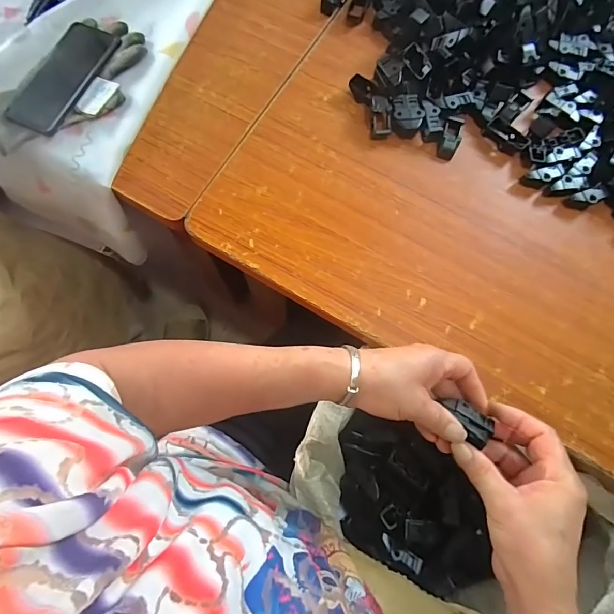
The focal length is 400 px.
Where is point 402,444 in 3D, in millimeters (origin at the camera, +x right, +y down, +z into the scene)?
(103, 149, 456)

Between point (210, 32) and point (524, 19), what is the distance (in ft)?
1.302

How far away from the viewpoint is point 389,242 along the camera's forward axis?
455 millimetres

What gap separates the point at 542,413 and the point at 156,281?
2.789 feet

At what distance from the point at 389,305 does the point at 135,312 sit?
2.143ft

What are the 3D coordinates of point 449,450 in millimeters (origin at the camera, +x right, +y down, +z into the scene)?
(128, 128, 377)

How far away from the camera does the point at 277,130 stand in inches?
18.90

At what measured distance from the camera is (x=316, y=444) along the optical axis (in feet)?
1.456

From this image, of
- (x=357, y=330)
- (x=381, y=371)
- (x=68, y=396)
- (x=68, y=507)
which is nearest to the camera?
(x=68, y=507)

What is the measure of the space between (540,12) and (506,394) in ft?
1.534

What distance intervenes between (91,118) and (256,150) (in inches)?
8.14

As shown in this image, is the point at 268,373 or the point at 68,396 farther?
the point at 268,373

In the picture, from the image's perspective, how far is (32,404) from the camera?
238 mm

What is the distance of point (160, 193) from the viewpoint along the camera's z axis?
0.452 meters

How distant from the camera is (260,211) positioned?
1.498 feet

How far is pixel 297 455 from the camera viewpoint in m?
0.456

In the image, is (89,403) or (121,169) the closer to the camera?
(89,403)

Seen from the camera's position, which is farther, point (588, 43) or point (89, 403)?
point (588, 43)

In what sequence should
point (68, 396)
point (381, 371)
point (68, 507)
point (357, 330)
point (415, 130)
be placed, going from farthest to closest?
1. point (415, 130)
2. point (357, 330)
3. point (381, 371)
4. point (68, 396)
5. point (68, 507)

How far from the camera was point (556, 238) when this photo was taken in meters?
0.467

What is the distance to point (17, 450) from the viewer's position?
0.189 m

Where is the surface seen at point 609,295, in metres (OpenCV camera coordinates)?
(0.330, -0.015, 0.454)

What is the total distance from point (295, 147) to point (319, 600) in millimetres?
435
